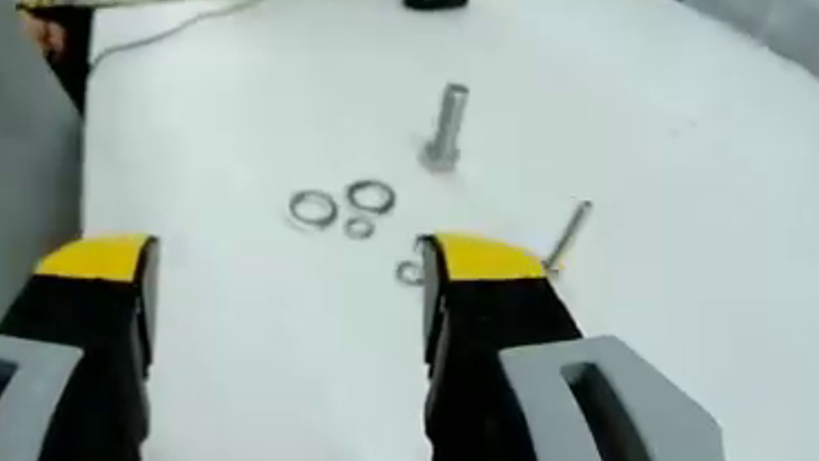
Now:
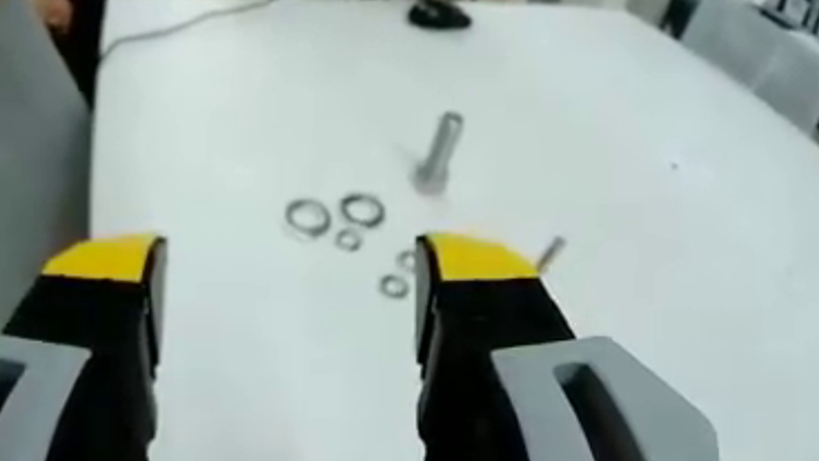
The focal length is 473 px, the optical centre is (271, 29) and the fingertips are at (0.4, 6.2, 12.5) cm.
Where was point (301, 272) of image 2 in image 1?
[309, 263]
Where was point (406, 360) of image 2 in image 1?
[416, 356]
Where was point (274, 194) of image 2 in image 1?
[278, 187]
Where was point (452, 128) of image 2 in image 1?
[457, 100]
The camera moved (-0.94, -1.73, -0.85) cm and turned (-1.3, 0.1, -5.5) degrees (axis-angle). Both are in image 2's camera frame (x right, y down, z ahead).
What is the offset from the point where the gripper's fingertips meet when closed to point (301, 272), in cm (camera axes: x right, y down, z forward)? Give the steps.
In image 1: (309, 263)
Lens distortion: too large to triangulate
Estimated depth ≈ 26.8 cm
Right of the camera ≈ 1.9 cm
Down from the camera ≈ 15.2 cm
Offset = (right, down, depth) − fingertips = (1.9, 15.2, 26.8) − (0.4, 6.2, 12.5) = (1.5, 9.0, 14.3) cm
If I closed now, would that point be between the fingertips? no
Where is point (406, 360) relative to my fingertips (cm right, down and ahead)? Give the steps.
In image 1: (416, 356)
Lens distortion: too large to triangulate
Estimated depth ≈ 21.1 cm
Right of the camera ≈ 7.6 cm
Down from the camera ≈ 18.7 cm
Offset = (right, down, depth) − fingertips = (7.6, 18.7, 21.1) − (0.4, 6.2, 12.5) = (7.2, 12.5, 8.6) cm
If I closed now, would that point be between the fingertips? no
